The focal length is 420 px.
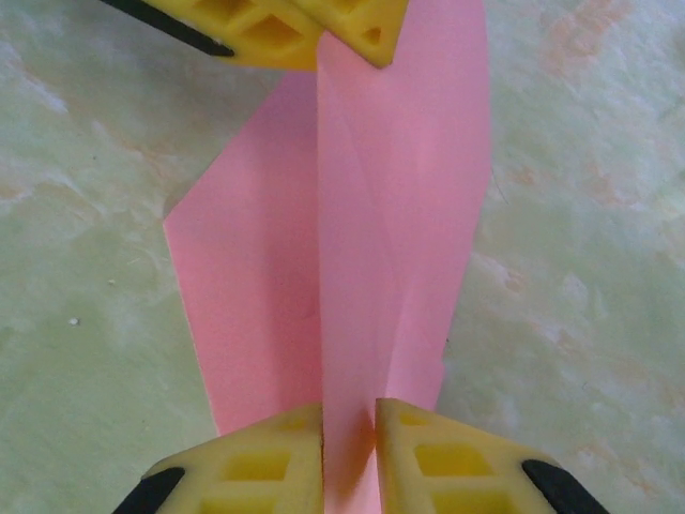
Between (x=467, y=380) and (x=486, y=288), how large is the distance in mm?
38

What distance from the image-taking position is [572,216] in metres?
0.20

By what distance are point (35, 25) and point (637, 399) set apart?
0.869 feet

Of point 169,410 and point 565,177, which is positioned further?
point 565,177

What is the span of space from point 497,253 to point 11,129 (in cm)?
17.6

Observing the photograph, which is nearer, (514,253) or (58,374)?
(58,374)

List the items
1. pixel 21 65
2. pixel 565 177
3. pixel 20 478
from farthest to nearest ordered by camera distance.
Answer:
1. pixel 565 177
2. pixel 21 65
3. pixel 20 478

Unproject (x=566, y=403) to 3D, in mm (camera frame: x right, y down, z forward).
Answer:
(81, 53, 151)

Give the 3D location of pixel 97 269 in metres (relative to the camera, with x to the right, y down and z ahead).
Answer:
(-0.072, 0.003, 0.120)

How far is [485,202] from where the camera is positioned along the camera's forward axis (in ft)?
0.59

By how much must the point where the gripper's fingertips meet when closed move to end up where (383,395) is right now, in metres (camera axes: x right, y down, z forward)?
(0.009, 0.003, 0.027)

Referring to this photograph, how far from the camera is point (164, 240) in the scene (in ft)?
0.42

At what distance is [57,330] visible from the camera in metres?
0.11

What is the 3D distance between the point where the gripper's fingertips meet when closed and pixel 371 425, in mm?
7

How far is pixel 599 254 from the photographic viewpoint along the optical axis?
0.19 m

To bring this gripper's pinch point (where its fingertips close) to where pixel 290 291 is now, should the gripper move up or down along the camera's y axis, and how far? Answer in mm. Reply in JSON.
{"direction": "up", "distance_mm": 26}

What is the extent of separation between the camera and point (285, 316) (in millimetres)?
127

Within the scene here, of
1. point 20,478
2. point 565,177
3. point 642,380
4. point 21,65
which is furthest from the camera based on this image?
point 565,177

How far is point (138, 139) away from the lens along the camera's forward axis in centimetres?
14.1

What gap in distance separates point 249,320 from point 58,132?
88mm

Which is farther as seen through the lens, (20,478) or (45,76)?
(45,76)

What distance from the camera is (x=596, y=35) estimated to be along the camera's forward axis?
0.28 m

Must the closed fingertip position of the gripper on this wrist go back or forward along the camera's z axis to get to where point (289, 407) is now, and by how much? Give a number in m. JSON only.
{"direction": "forward", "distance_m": 0.024}

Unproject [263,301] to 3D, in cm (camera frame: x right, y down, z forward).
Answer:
(-2.5, 1.3, 12.8)

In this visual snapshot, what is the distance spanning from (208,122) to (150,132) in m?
0.02

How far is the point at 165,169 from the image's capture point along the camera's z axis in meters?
0.14
